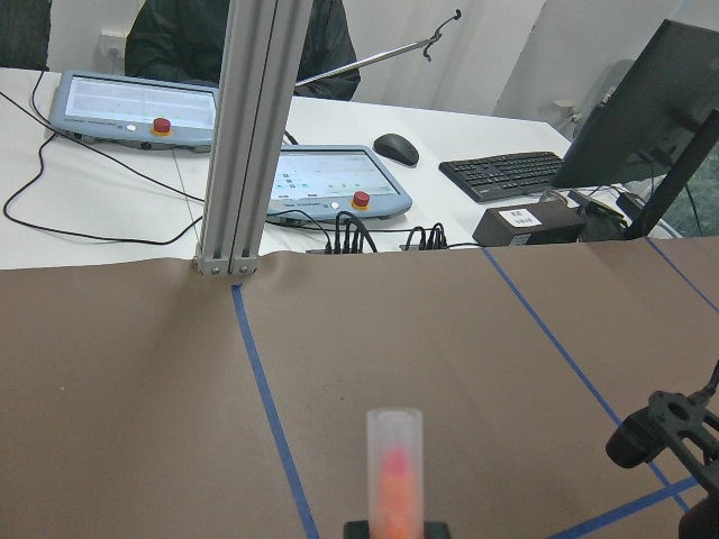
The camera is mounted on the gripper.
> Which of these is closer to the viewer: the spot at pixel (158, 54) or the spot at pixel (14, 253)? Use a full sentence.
Out of the spot at pixel (158, 54) and the spot at pixel (14, 253), closest to the camera is the spot at pixel (14, 253).
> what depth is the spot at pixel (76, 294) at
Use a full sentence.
The spot at pixel (76, 294) appears at a camera distance of 20.7 inches.
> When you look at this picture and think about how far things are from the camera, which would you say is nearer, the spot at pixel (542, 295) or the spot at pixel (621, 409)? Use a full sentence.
Between the spot at pixel (542, 295) and the spot at pixel (621, 409), the one more in the foreground is the spot at pixel (621, 409).
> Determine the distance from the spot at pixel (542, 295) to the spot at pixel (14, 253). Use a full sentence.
Taking depth into account, the spot at pixel (542, 295) and the spot at pixel (14, 253) are 28.5 inches apart.
